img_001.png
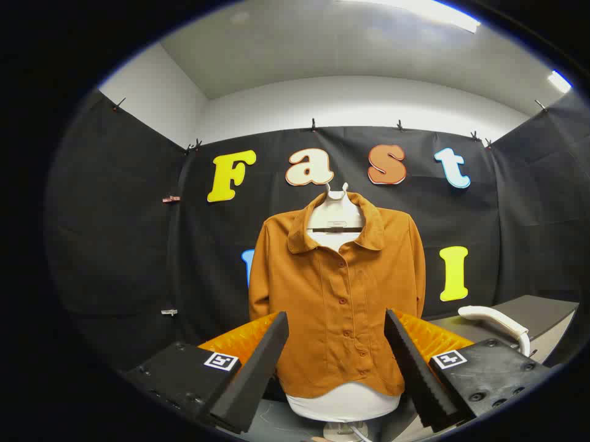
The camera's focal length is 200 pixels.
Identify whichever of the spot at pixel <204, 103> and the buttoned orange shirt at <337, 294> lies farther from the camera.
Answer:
spot at pixel <204, 103>
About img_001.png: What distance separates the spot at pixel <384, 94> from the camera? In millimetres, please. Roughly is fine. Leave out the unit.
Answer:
1081
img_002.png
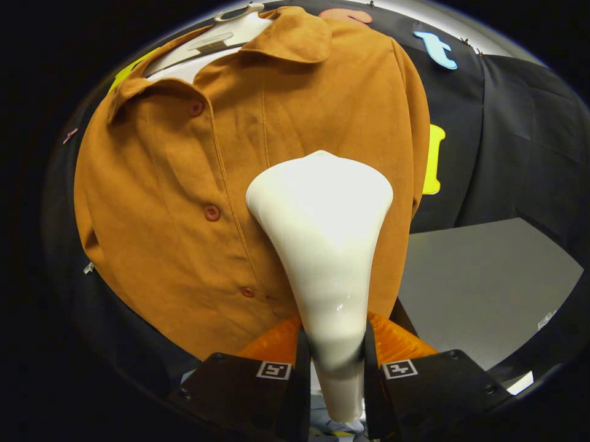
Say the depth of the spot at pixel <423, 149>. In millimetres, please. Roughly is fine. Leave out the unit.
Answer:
152
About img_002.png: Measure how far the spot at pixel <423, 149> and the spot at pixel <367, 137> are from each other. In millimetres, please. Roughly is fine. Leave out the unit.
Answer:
63
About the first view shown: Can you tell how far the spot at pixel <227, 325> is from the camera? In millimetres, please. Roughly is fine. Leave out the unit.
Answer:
845
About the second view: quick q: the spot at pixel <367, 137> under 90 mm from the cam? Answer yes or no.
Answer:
No.
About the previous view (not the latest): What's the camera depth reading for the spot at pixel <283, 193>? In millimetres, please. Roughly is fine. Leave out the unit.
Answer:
946
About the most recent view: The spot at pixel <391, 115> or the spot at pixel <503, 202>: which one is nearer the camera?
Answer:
spot at pixel <391, 115>
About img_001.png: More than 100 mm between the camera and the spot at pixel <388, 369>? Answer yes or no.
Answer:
Yes.
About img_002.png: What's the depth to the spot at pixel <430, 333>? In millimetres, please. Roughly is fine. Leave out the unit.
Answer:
146
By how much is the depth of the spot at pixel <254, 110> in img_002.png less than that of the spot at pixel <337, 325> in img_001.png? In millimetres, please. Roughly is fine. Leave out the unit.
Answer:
260
